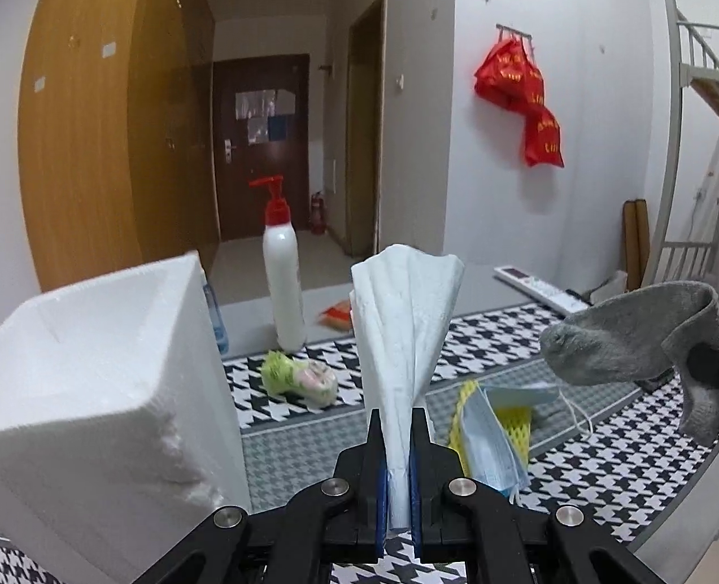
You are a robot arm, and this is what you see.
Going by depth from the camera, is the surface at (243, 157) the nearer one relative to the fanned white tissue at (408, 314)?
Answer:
No
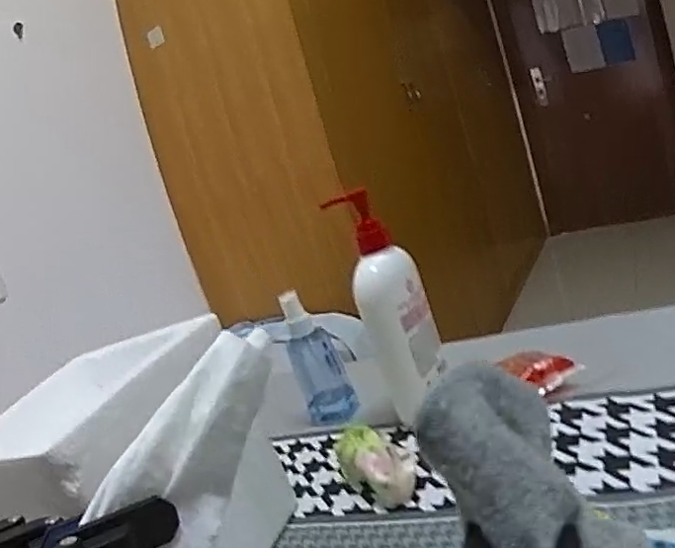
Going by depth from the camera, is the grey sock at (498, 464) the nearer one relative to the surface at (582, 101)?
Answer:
Yes
